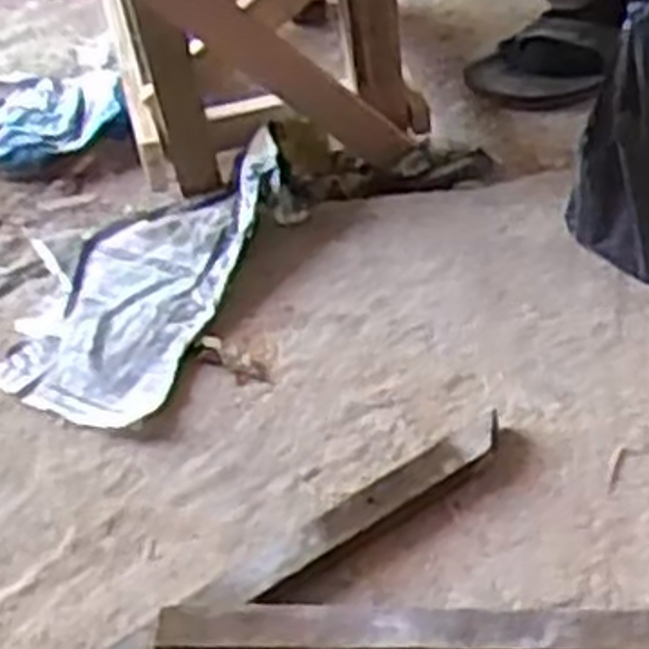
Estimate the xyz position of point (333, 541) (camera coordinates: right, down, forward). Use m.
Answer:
(0.006, 0.144, 0.795)

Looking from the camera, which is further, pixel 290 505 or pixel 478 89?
pixel 478 89

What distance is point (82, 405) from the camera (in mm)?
937

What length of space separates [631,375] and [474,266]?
0.17 meters

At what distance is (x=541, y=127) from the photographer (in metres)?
1.18

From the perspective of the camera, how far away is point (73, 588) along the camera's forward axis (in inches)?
32.40

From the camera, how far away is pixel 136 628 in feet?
2.56

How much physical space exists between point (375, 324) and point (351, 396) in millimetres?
78

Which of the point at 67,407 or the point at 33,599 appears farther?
the point at 67,407

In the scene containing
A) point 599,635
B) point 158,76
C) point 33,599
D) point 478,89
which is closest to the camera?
point 599,635

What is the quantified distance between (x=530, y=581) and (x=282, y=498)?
7.38 inches

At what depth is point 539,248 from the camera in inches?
39.68

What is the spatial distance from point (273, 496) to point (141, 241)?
0.31 meters

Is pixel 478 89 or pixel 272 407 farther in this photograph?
pixel 478 89

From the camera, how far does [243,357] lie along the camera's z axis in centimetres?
95.6

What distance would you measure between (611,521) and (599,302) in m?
0.22

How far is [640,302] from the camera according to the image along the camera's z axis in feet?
3.08

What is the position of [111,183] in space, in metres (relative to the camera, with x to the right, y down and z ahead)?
(-0.206, -0.137, 1.195)

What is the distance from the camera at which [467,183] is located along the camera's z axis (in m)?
1.11

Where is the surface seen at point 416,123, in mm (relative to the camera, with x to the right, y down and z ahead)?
(89, -193, 1143)

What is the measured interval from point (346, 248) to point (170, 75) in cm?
21.2

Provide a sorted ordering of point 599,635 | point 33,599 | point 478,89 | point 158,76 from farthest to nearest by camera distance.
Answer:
point 478,89 → point 158,76 → point 33,599 → point 599,635

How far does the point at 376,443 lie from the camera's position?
0.88 meters
